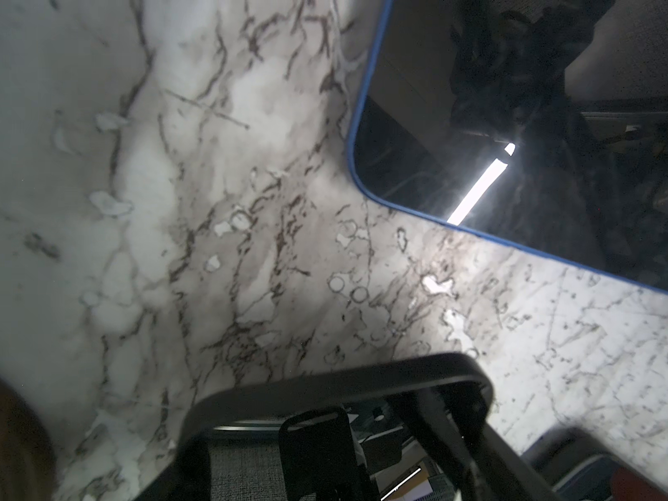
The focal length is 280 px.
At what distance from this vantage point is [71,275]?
6.3 centimetres

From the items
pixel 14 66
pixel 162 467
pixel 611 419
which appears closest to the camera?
pixel 14 66

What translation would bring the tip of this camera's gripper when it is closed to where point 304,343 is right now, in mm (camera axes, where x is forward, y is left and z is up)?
(-20, 10, 28)

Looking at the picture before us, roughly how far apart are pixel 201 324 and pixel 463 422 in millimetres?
73

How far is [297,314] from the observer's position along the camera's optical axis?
2.84 inches

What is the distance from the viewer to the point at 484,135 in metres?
0.060

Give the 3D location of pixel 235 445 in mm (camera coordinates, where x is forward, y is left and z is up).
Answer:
(71, 25, -46)

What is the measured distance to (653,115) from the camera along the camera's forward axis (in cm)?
6.1

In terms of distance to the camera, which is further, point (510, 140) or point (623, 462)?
point (623, 462)

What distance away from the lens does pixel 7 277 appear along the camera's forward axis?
2.44 inches

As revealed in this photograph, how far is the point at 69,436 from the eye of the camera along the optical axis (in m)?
0.074

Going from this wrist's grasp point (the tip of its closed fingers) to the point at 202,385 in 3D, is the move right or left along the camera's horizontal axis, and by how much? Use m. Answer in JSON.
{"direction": "left", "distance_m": 0.037}

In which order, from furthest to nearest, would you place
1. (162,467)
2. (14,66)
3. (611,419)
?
(611,419) > (162,467) > (14,66)

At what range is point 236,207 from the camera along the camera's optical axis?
6.3cm

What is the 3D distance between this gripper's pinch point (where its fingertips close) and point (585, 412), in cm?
8.7

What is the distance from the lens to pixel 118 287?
6.5cm

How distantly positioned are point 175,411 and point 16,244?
0.050 meters

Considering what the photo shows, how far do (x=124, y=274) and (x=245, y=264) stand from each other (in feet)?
0.087

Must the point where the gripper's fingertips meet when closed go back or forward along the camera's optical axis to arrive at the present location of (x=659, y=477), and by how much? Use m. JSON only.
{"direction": "forward", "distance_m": 0.020}

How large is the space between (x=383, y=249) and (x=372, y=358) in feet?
0.099

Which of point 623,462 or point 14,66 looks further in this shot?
point 623,462

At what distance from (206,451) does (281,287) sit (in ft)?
0.141

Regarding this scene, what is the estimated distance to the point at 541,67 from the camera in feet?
0.184

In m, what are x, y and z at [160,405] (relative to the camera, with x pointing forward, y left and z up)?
(0.074, 0.046, -0.038)

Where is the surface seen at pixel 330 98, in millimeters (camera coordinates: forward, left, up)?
(58, 1, 29)

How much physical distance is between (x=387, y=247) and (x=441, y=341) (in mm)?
33
